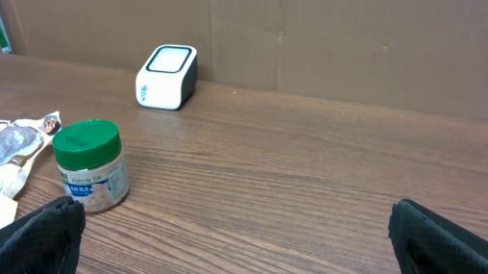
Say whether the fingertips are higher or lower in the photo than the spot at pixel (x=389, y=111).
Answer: In the photo, the fingertips appear lower than the spot at pixel (x=389, y=111).
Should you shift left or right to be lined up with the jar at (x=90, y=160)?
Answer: Pretty sure it's left.
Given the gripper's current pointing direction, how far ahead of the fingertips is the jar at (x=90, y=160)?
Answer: Around 0.185 m to go.
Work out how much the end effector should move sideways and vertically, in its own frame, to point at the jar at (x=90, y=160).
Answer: Shift 0.154 m to the left and 0.113 m down.
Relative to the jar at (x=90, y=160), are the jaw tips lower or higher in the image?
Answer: In the image, the jaw tips appear lower than the jar at (x=90, y=160).
